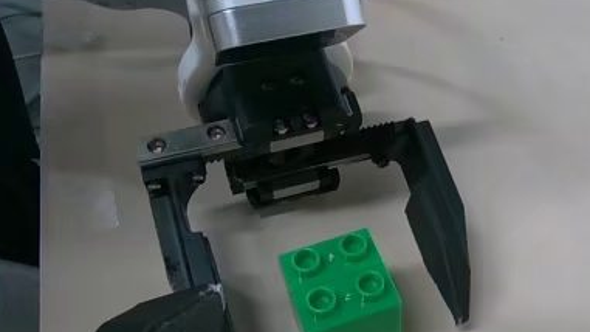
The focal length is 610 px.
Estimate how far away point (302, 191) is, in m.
0.244
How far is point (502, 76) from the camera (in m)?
0.296
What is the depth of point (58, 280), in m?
0.229
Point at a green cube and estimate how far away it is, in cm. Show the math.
Location: (341, 286)
Edge pixels: (298, 320), (395, 288)
Span in the image = sqrt((395 - 298)^2 + (320 - 288)^2) = 102 px
Physical span: about 3.1 cm
Distance = focal length * physical span / span in the image = 610 * 3.1 / 102 = 18.5 cm
